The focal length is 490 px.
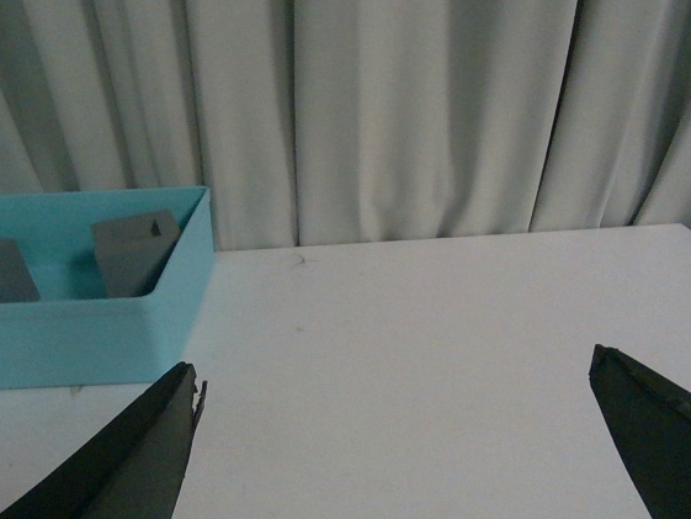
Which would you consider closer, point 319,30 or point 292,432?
point 292,432

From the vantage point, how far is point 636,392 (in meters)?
0.088

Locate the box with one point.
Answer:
(63, 323)

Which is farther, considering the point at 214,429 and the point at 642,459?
the point at 214,429

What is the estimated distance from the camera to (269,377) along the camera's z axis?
0.467 meters

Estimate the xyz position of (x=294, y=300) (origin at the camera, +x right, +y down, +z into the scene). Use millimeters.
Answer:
(-59, 47, 571)

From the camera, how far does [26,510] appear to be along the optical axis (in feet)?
0.199

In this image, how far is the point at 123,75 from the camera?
530 millimetres

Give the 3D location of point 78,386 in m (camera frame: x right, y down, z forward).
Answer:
(-0.253, 0.120, 0.456)

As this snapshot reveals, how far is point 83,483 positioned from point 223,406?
392mm

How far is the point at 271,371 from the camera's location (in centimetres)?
47.3

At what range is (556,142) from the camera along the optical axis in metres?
0.620

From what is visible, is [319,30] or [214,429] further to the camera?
[319,30]

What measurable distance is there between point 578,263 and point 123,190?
57.3 centimetres

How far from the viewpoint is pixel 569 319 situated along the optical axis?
1.752 feet

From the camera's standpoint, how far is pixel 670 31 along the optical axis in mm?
572

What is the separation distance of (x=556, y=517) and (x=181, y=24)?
1.866 feet

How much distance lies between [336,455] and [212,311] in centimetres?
23.7
